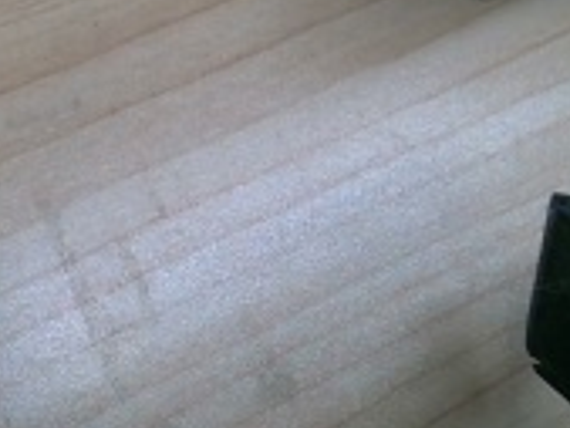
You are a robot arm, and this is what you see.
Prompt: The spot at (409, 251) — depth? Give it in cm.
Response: Approx. 12.3 centimetres.

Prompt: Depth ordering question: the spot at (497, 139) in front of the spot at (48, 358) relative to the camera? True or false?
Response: False.

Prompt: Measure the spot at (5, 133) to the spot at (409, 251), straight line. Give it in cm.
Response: Approx. 6.9 centimetres.

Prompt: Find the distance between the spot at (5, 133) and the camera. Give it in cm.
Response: Approx. 11.5 centimetres.

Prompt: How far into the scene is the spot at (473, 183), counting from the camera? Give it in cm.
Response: Approx. 12.9 centimetres.

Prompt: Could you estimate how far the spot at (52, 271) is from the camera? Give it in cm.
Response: Approx. 11.1 centimetres.

